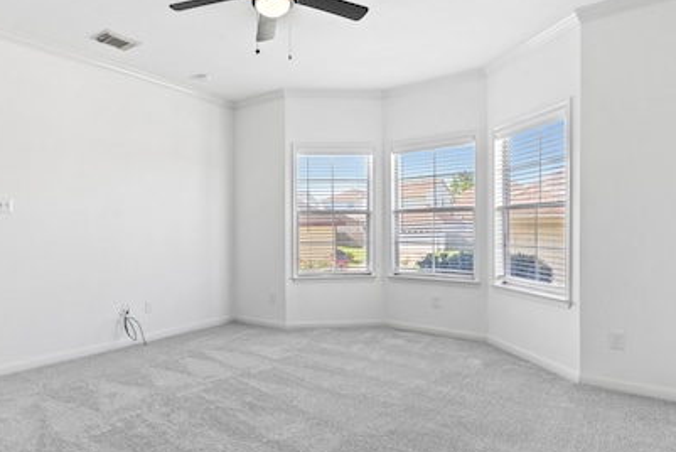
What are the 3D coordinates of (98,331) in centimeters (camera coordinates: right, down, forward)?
(-230, 101, 437)

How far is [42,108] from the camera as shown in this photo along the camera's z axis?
12.9ft

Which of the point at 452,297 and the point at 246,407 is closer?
the point at 246,407

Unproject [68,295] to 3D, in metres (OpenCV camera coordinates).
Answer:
(-2.46, 0.64, 4.12)

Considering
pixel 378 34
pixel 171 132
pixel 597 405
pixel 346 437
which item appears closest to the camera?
pixel 346 437

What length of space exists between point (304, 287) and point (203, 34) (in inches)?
119

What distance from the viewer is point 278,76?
5151mm

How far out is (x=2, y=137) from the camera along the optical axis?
3640mm

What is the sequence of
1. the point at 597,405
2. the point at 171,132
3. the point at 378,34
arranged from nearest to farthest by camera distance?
the point at 597,405, the point at 378,34, the point at 171,132

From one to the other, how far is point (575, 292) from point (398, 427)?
1.94 m

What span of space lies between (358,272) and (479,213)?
1.53 meters

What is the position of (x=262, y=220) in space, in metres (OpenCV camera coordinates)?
(-0.95, -0.07, 5.85)

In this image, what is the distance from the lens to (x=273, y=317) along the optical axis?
5702 millimetres

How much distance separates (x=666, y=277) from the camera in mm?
3669

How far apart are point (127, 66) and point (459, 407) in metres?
4.19

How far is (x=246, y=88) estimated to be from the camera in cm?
553

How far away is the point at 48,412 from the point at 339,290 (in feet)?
11.5

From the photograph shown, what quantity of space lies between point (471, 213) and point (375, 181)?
3.79 ft

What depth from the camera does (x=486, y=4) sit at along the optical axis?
146 inches

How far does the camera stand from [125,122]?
469cm

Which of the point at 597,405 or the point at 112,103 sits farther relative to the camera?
the point at 112,103

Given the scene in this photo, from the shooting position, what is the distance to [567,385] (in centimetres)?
392
